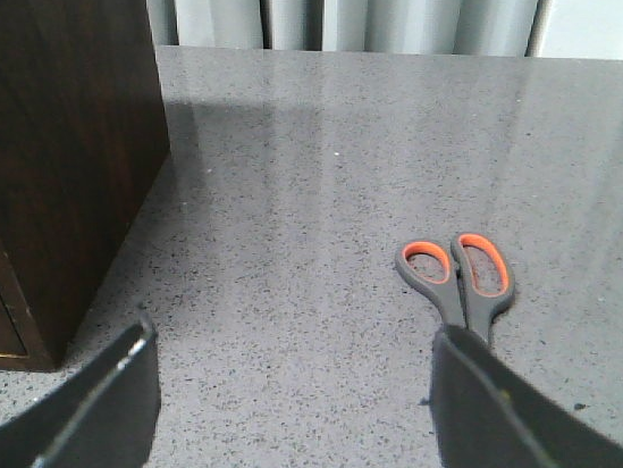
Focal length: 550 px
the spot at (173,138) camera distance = 0.532 m
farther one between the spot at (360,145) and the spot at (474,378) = The spot at (360,145)
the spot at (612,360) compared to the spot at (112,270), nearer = The spot at (612,360)
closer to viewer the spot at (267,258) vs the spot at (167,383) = The spot at (167,383)
